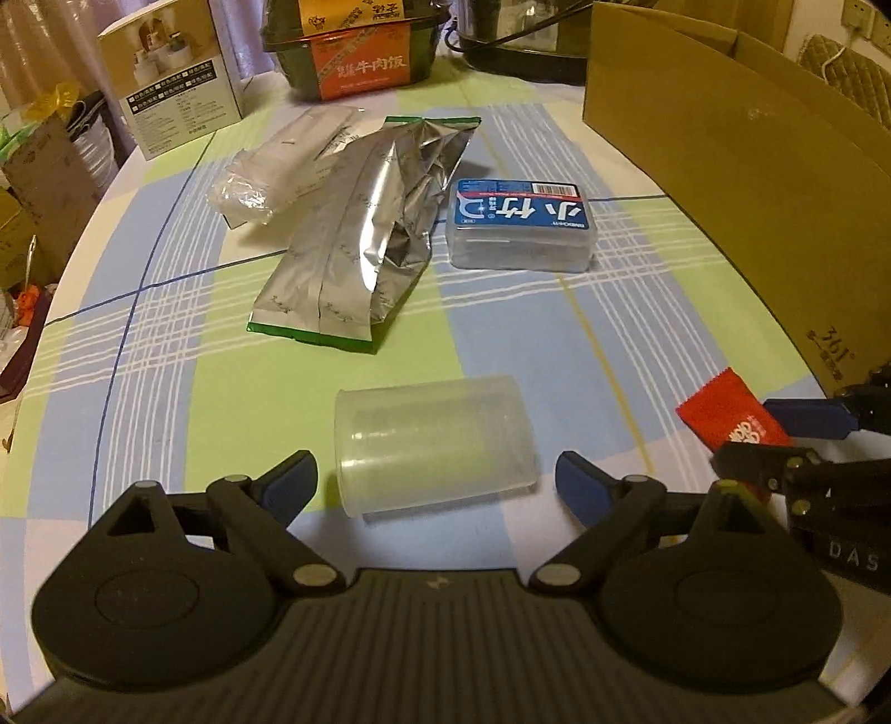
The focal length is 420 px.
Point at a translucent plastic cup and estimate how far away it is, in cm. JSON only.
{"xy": [410, 446], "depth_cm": 13.9}
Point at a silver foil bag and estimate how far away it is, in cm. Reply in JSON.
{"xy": [360, 250], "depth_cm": 19.8}
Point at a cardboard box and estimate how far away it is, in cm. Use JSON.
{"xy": [734, 116], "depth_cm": 17.1}
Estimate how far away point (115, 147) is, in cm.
100.7
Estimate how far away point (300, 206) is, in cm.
27.6
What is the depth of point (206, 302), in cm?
23.4
